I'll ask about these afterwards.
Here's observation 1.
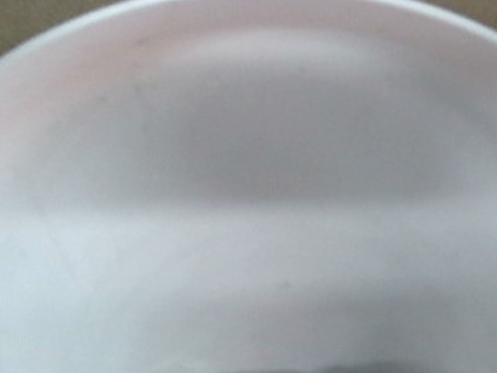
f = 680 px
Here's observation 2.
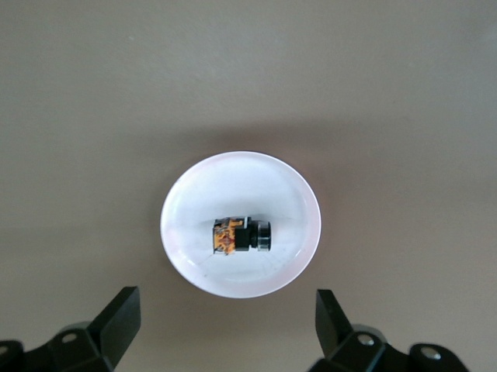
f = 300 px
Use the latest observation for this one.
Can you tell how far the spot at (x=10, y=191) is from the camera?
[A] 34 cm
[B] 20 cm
[A]

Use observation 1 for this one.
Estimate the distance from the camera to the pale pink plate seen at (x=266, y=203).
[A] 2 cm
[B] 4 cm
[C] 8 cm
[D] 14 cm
[D]

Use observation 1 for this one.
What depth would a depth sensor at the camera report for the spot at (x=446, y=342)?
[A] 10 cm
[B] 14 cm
[B]

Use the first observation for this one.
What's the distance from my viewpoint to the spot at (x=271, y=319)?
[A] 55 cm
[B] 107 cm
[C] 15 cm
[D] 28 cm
[C]

